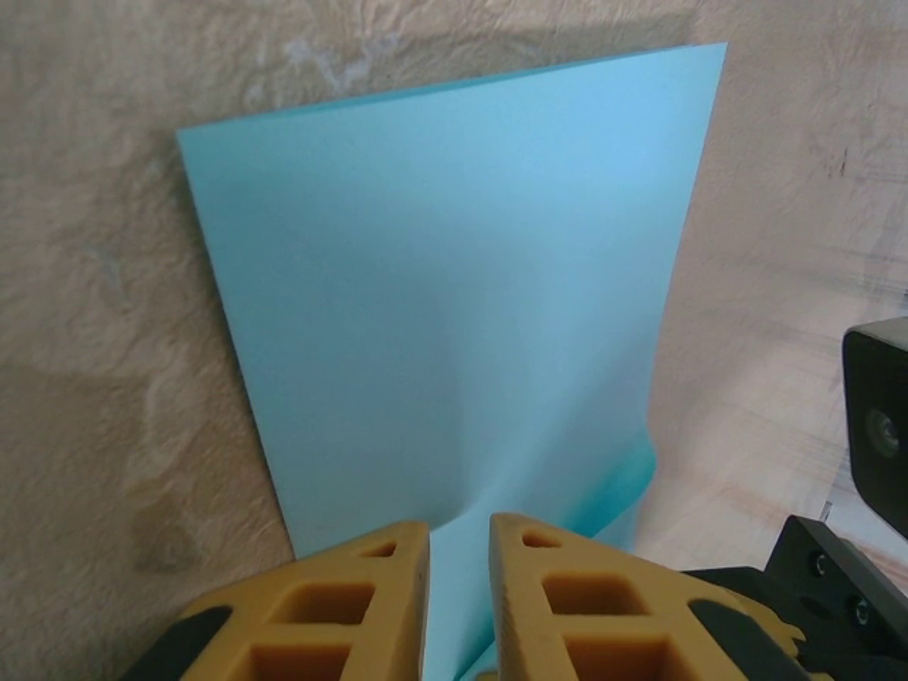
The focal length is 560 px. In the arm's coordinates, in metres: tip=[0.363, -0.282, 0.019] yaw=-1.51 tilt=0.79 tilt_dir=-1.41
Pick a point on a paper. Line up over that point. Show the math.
Paper: pixel (443, 258)
Going straight down, the gripper lands at: (439, 529)
Gap right in the image ≈ -0.001 m
Gap up in the image ≈ 0.048 m
Image right, in the arm's axes = (cos(yaw), sin(yaw)) = (cos(-1.51), sin(-1.51)) = (0.061, -0.998)
Image up, in the arm's axes = (-sin(yaw), cos(yaw)) = (0.998, 0.061)
Move = gap right × image right + gap up × image up = -0.001 × (0.061, -0.998) + 0.048 × (0.998, 0.061) = (0.048, 0.004) m
New position = tip + move = (0.363, -0.282) + (0.048, 0.004) = (0.411, -0.278) m
Length of the move = √(0.048² + 0.004²) = 0.048 m
Lined up to begin with (within 0.02 m)? 0.048 ≥ 0.02, so no
